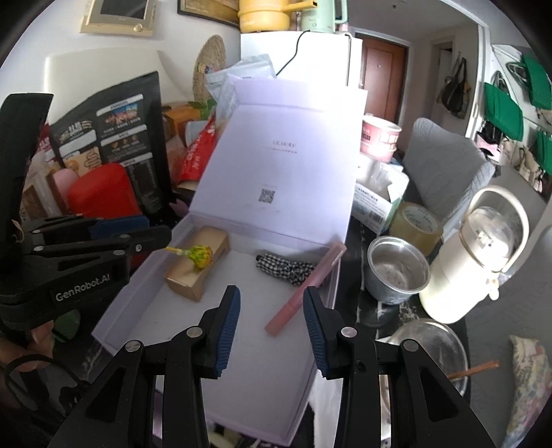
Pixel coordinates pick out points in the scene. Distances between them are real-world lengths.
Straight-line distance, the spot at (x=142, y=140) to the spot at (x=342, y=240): 33 cm.
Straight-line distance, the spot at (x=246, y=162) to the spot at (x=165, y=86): 39 cm.
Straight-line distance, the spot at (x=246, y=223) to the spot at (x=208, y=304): 11 cm.
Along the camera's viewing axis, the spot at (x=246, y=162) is 30 cm out.
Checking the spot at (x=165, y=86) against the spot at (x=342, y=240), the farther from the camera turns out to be the spot at (x=165, y=86).
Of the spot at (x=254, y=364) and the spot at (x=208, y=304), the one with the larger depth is the spot at (x=208, y=304).
